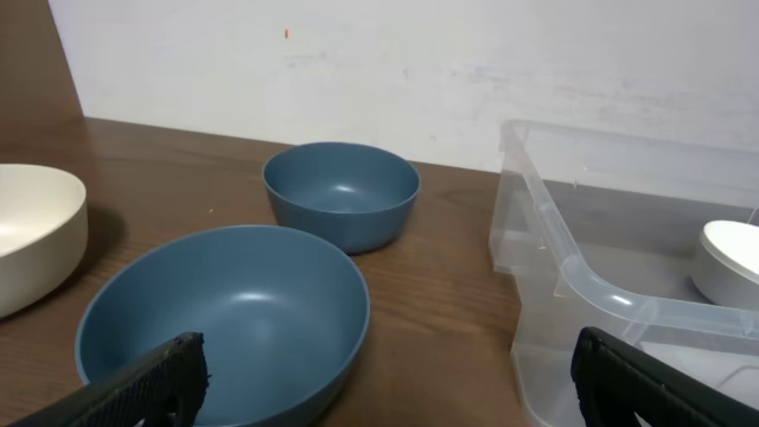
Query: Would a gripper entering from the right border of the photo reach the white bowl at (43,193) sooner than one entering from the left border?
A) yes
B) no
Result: B
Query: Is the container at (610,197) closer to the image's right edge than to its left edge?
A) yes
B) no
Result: A
